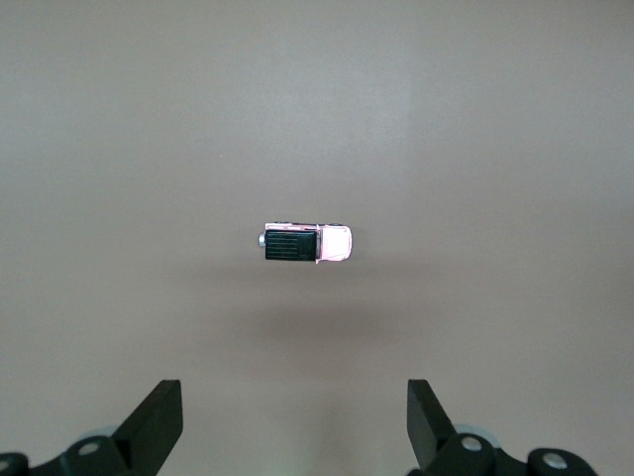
Find the depth of the point at <277, 230>. Give it in mm. -> 535 mm
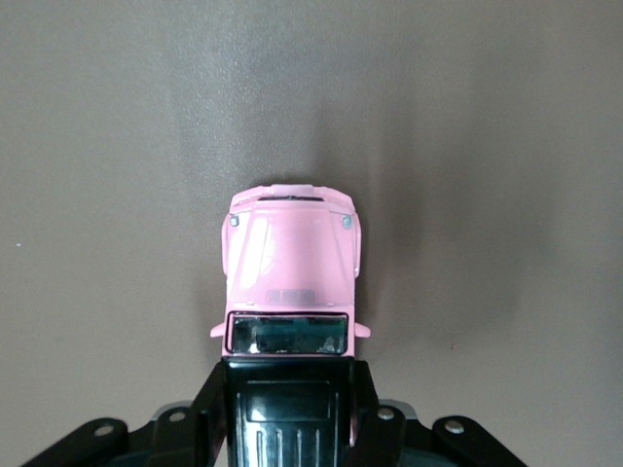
Find the depth of the point at <350, 172>. Give it in mm. -> 156 mm
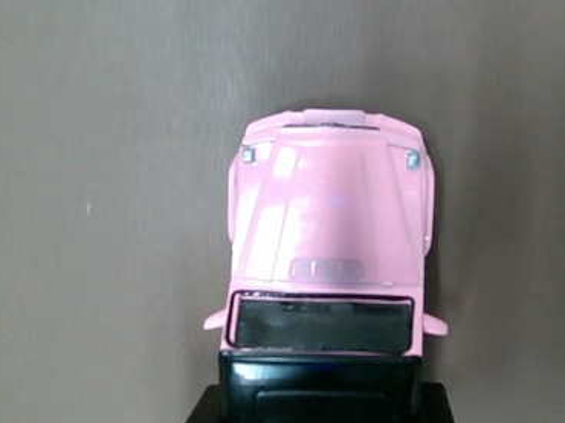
Find the depth of the point at <118, 211>. Give it in mm. -> 176 mm
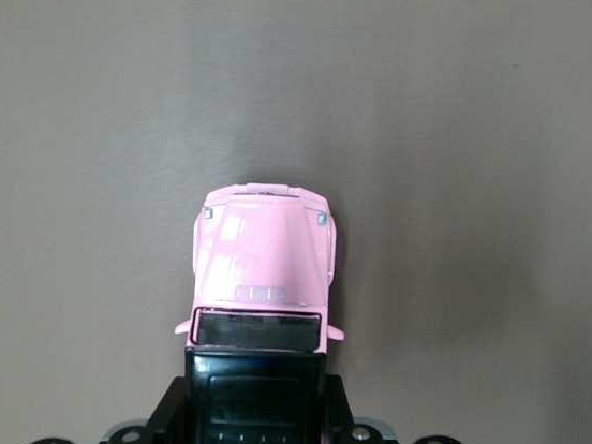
Find the depth of the point at <181, 157>. Give it in mm. -> 182 mm
